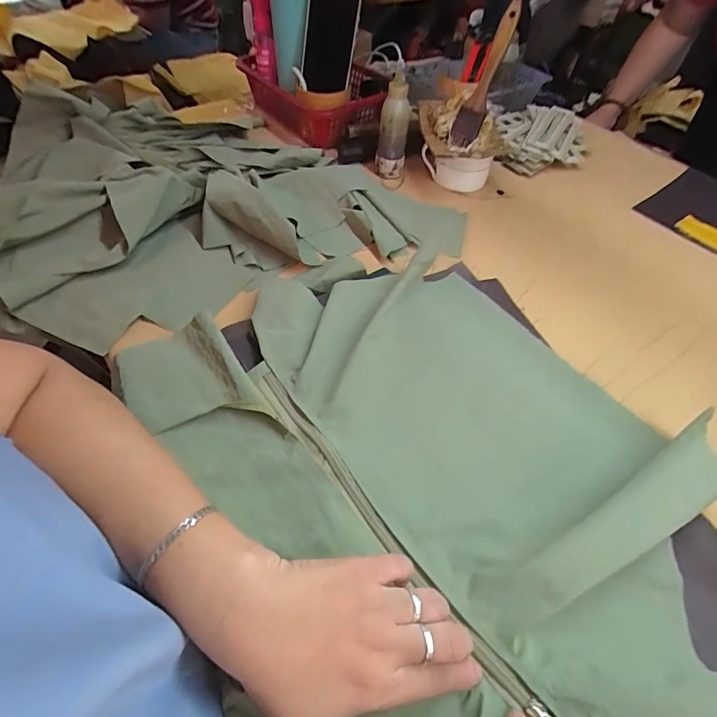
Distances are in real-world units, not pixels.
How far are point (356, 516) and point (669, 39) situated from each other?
4.206 feet

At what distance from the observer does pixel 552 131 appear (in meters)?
0.664

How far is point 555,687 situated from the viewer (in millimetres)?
242

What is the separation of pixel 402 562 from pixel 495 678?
92mm

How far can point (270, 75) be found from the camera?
2.274 feet

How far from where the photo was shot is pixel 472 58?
642 mm

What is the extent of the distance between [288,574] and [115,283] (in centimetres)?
38.1

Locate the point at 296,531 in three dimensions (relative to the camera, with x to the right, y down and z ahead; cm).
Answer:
(-4.5, 12.6, 29.4)

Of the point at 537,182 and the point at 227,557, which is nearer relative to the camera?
the point at 227,557

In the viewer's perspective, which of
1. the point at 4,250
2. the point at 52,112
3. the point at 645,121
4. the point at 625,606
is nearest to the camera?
the point at 625,606

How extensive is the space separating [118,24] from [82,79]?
0.386 m

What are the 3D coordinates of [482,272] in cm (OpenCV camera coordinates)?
(15.6, -10.8, 50.5)

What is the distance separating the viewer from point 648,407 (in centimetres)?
40.1

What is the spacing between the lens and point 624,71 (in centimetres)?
98.5

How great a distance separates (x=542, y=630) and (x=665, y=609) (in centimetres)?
9.0

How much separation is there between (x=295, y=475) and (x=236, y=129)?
0.606 m

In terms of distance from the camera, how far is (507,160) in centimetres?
64.4

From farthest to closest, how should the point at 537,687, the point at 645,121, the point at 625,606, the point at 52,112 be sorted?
the point at 645,121, the point at 52,112, the point at 625,606, the point at 537,687

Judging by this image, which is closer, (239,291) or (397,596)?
(397,596)

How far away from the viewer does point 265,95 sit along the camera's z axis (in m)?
0.695

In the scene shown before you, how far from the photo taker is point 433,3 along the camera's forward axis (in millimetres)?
1554

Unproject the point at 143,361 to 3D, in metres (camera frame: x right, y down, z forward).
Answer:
(-0.197, 0.002, 0.369)
